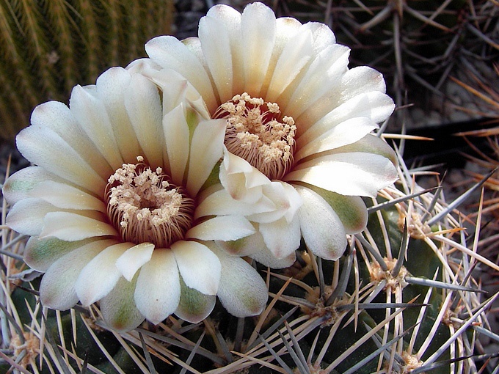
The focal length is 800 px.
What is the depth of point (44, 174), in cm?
16.5
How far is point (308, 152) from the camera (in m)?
0.164
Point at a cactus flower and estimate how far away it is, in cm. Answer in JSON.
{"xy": [129, 206], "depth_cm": 16.1}
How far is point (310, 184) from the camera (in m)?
0.160
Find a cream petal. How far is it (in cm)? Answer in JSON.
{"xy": [347, 173], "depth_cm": 15.3}
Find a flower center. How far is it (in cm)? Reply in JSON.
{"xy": [147, 205], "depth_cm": 16.9}
